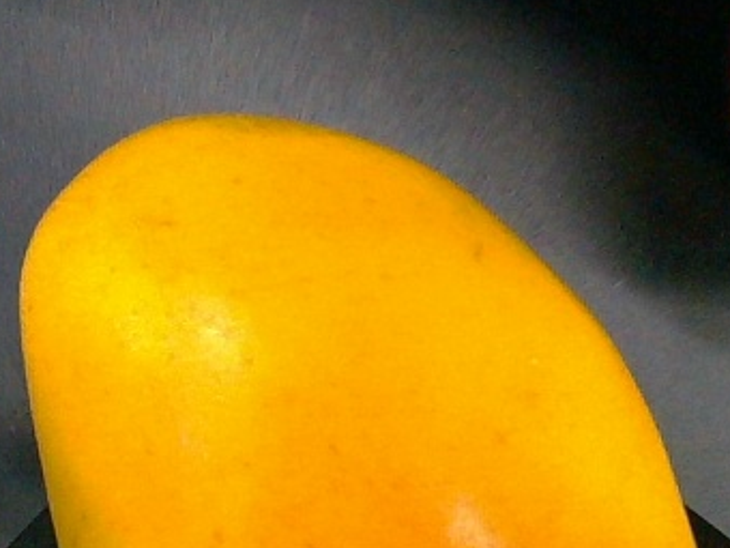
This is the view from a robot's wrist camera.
Along the viewing direction, how far away is the surface at <589, 162>? Answer in cm.
13.6 cm
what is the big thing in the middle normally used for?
eating, it looks like a fruit
Which is closer to where the photo was taken from, the surface at <97, 119> or the surface at <567, 516>?
the surface at <567, 516>
If you measured from the camera, would the surface at <445, 527> or the surface at <202, 110> be closer?
the surface at <445, 527>
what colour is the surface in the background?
it's mostly grey, getting much darker toward the top right.
depth of the bright yellow mango located at <363, 480>
Answer in cm.
6.7 cm
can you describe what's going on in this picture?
a big, smooth yellow-orange fruit that looks like a mango fills most of the view, cut off at the bottom edge. it has a few tiny dark specks and some shiny highlights. behind it is a plain grey surface with a dark shadowy area at the upper right.
